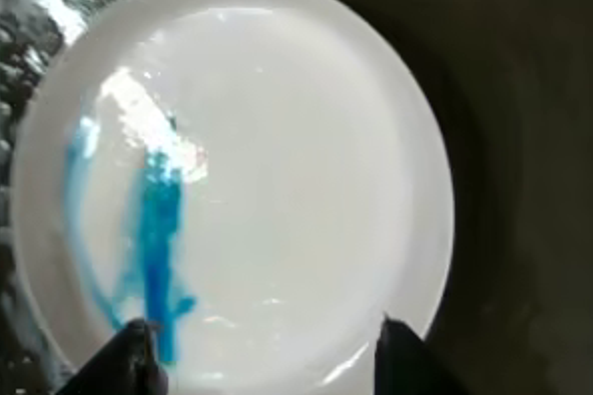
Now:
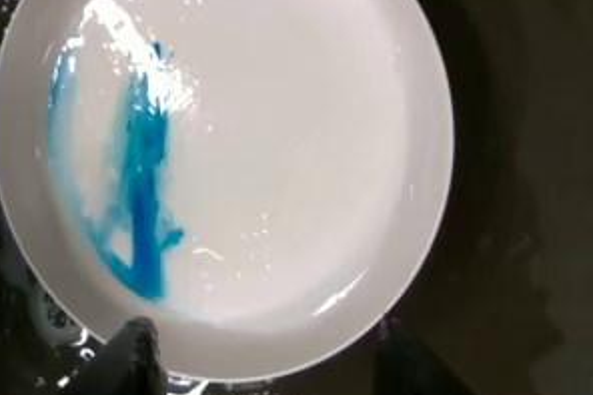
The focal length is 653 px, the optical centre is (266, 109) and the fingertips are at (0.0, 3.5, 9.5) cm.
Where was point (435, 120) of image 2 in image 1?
[437, 195]
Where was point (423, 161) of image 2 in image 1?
[426, 234]
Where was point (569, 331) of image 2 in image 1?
out of view
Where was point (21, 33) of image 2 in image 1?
[43, 104]
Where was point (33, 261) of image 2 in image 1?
[46, 322]
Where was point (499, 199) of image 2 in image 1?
[500, 270]
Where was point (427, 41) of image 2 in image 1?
[428, 121]
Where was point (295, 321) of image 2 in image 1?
[303, 390]
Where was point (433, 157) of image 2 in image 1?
[436, 230]
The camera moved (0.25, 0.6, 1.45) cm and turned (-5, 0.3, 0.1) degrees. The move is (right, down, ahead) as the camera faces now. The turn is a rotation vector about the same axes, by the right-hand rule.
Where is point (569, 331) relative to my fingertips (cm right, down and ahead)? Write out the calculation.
Same point in image 1: out of view, so can't triangulate
Depth by eye ~ 22.0 cm
Right of the camera ~ 10.3 cm
Down from the camera ~ 7.6 cm
From the fingertips = (right, down, depth) - fingertips = (10.3, 7.6, 22.0) - (0.0, 3.5, 9.5) = (10.3, 4.1, 12.5) cm
Between the fingers? no
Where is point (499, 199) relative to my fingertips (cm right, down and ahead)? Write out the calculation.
Same point in image 1: (500, 270)
Lens distortion: small
Corrected for the turn = (500, 270) rotated by (5, -0.3, -0.1) degrees = (492, 210)
Disparity in y = 210 - 199 = 11 px
Pixels from centre = 210 - 109 = 101 px
Depth = (focal length * move down - pixels from centre * move ahead) / disparity = (653 * 0.6 - 101 * 1.45) / 11 = (391.8 - 146.45) / 11 = 245.35 / 11 = 22.3 cm
Right of the camera = (x - centre x) * depth / focal length = (499 - 266) * 22.3 / 653 = 8.0 cm
Down from the camera = (y - centre y) * depth / focal length = (199 - 109) * 22.3 / 653 = 3.1 cm
From the fingertips = (right, down, depth) - fingertips = (8.0, 3.1, 22.3) - (0.0, 3.5, 9.5) = (8.0, -0.4, 12.8) cm
Between the fingers? no
